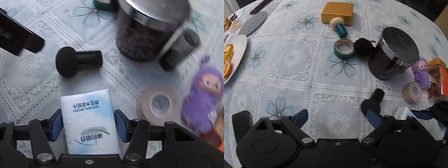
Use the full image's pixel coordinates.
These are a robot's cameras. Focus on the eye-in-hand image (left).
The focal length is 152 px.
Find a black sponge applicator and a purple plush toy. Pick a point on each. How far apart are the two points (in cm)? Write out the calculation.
Black sponge applicator: pixel (77, 62), depth ≈ 18.5 cm
Purple plush toy: pixel (205, 99), depth ≈ 15.5 cm
Difference in the image plane ≈ 17.2 cm
Depth difference = 18.5 − 15.5 = 3.0 cm
Total distance = √(difference in the image plane² + depth difference²) = √(17.2² + 3.0²) = 17.5 cm
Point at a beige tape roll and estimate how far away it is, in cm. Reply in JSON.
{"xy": [158, 105], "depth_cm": 17.3}
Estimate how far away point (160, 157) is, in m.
0.05
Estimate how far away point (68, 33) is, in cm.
22.5
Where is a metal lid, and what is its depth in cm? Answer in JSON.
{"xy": [151, 20], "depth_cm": 12.2}
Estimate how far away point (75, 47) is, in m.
0.22
